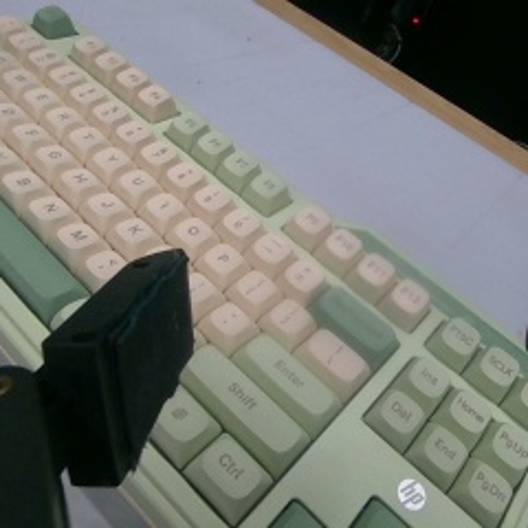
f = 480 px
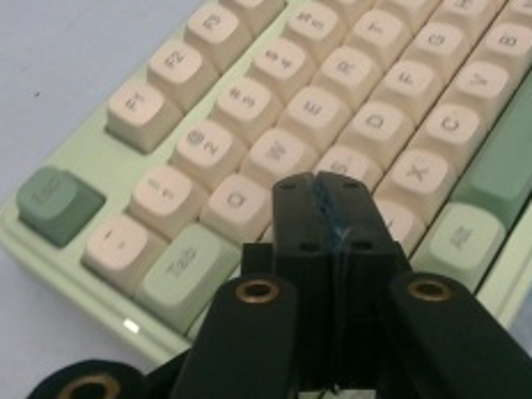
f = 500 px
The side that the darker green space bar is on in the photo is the right.
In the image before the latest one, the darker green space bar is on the left.
